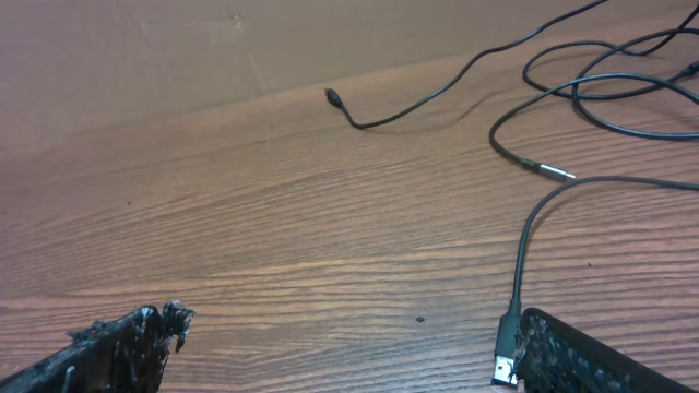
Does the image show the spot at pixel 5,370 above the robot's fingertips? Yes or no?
No.
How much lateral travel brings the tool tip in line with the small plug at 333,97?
Looks like 2.1 cm left.
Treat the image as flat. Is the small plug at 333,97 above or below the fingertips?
In the image, the small plug at 333,97 is above the fingertips.
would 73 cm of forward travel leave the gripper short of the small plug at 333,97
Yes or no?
no
